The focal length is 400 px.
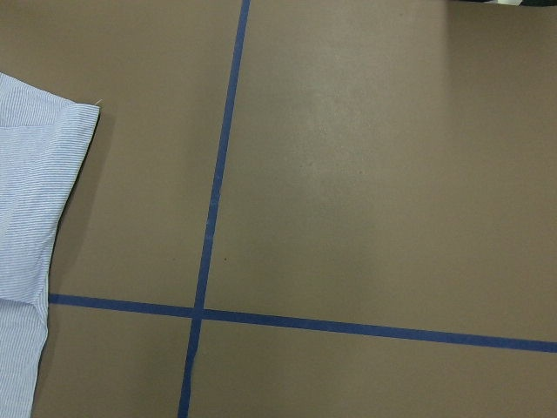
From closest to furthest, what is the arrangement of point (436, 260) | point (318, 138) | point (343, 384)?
point (343, 384)
point (436, 260)
point (318, 138)

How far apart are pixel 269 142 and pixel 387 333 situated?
23.7cm

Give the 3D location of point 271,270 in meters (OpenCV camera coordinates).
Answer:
(-0.009, 0.065, 0.416)

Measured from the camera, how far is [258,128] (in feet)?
1.50

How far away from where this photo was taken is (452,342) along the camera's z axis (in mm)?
394

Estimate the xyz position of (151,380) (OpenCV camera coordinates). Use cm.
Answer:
(-12.4, 16.8, 39.1)

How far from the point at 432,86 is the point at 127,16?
15.02 inches

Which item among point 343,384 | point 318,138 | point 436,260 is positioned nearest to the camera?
point 343,384

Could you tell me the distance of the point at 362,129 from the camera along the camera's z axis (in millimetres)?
455

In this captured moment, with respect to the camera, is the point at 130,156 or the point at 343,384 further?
the point at 130,156

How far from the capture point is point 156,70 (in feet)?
1.58

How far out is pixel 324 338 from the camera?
397 millimetres

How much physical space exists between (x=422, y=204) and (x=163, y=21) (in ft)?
1.25

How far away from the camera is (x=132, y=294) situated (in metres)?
0.41

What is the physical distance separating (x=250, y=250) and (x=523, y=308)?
280mm

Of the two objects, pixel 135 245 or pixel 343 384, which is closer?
pixel 343 384

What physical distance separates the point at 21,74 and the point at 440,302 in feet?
1.79

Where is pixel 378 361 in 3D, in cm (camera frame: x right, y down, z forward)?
(9.6, 15.0, 39.0)

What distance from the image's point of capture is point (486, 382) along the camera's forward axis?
1.258ft

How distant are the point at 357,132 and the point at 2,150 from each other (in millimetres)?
406

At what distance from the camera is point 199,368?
393 millimetres

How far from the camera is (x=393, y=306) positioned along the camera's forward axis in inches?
15.89

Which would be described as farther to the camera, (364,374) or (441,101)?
(441,101)
